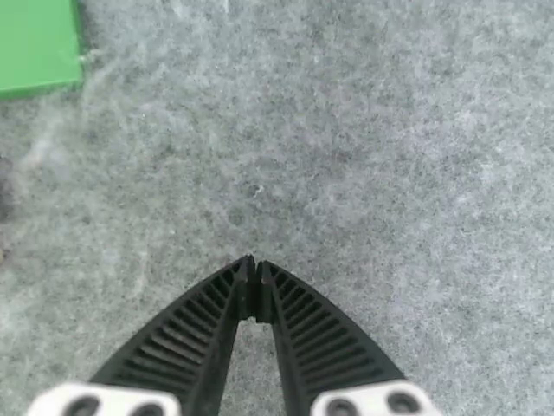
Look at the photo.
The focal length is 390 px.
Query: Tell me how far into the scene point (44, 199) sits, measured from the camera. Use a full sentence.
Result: The z-distance from the camera to point (44, 199) is 5.2 in.
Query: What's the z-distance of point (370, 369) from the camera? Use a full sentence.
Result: The camera's distance to point (370, 369) comes out to 3.2 in.
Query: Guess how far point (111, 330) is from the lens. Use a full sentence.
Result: The depth of point (111, 330) is 5.2 in.
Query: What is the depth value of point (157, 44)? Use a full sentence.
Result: The depth of point (157, 44) is 5.5 in.
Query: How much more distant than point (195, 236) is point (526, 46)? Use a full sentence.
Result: The depth of point (526, 46) exceeds that of point (195, 236) by 0.9 in.
